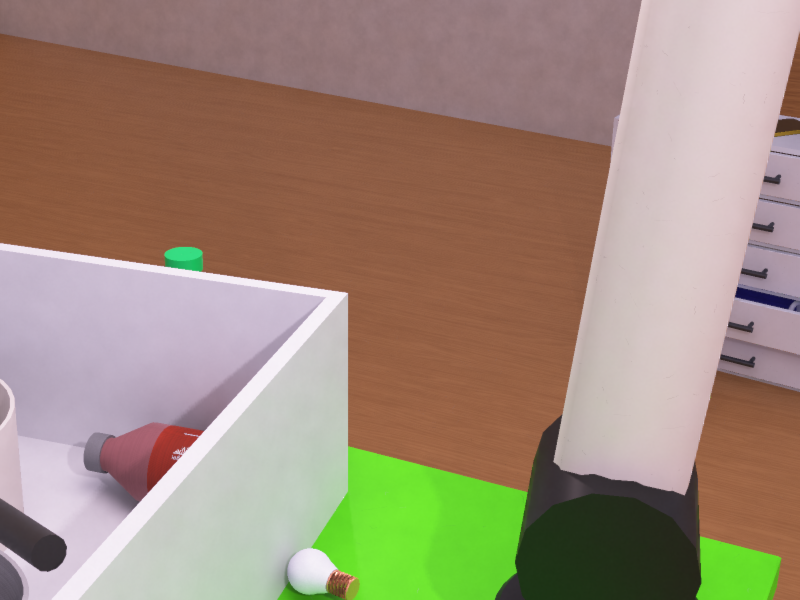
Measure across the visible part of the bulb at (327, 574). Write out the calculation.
True size ≈ 5.1 cm
Edges: (288, 567), (359, 581)
Apparent size = √((359 − 288)² + (581 − 567)²) = 72 px
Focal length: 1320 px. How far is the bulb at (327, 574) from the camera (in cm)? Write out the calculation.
Distance = focal length × true size / apparent size = 1320 × 5.1 / 72 = 93.5 cm
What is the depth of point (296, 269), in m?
3.15
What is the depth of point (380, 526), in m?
0.99
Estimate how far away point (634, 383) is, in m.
0.73
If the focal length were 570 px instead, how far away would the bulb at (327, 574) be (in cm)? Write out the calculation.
Distance = focal length × true size / apparent size = 570 × 5.1 / 72 = 40.4 cm
